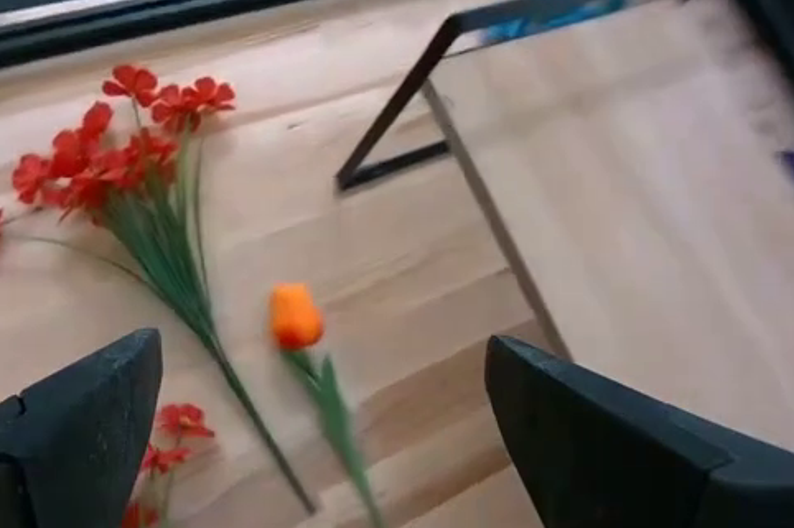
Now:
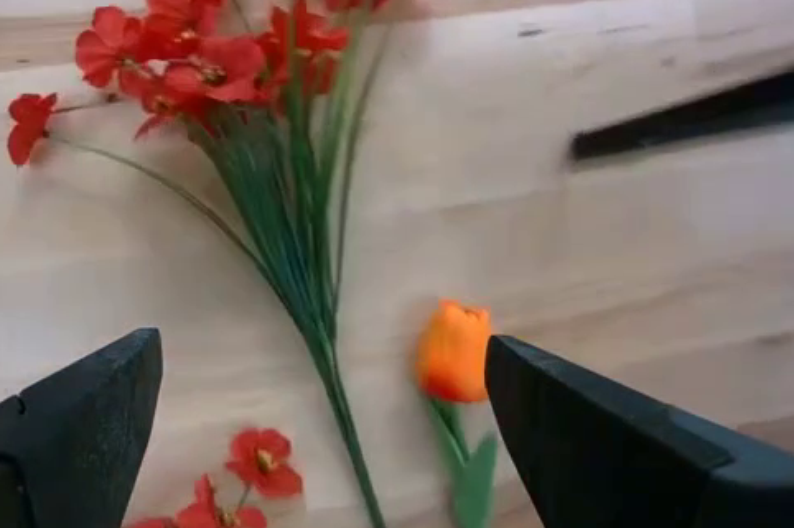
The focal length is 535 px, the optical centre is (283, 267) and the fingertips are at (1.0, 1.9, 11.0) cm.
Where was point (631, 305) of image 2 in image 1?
[404, 271]
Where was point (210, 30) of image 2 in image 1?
[93, 153]
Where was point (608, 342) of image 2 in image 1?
[397, 298]
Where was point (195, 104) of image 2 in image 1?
[92, 195]
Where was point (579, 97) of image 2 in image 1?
[332, 157]
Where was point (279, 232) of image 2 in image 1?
[162, 267]
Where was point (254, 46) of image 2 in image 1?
[121, 154]
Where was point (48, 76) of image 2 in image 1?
out of view
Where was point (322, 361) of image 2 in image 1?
[211, 347]
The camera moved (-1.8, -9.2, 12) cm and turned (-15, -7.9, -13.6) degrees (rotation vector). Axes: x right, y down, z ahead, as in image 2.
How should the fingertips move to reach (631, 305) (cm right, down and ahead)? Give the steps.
Same point in image 1: (404, 271)
Lens distortion: small
Without the rotation = (404, 271) rotated by (15, 7.9, 13.6) degrees = (501, 166)
Disparity in y = 166 − 305 = -139 px
Pixels from centre = 166 − 267 = -101 px
Depth = (focal length × move down − pixels from centre × move ahead) / disparity = (535 × (-9.2) − (-101) × 12) / (-139) = (-4922 − (-1212)) / (-139) = -3710 / (-139) = 26.7 cm
Right of the camera ≈ 17.6 cm
Down from the camera ≈ 1.9 cm
From the fingertips = (right, down, depth) − fingertips = (17.6, 1.9, 26.7) − (1.0, 1.9, 11.0) = (16.6, 0.0, 15.7) cm
Between the fingers? no
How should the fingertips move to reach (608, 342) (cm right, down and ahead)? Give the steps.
Same point in image 1: (397, 298)
Lens distortion: small
Without the rotation = (397, 298) rotated by (15, 7.9, 13.6) degrees = (485, 193)
Disparity in y = 193 − 342 = -149 px
Pixels from centre = 193 − 267 = -74 px
Depth = (focal length × move down − pixels from centre × move ahead) / disparity = (535 × (-9.2) − (-74) × 12) / (-149) = (-4922 − (-888)) / (-149) = -4034 / (-149) = 27.1 cm
Right of the camera ≈ 16.7 cm
Down from the camera ≈ 3.8 cm
From the fingertips = (right, down, depth) − fingertips = (16.7, 3.8, 27.1) − (1.0, 1.9, 11.0) = (15.7, 1.9, 16.1) cm
Between the fingers? no
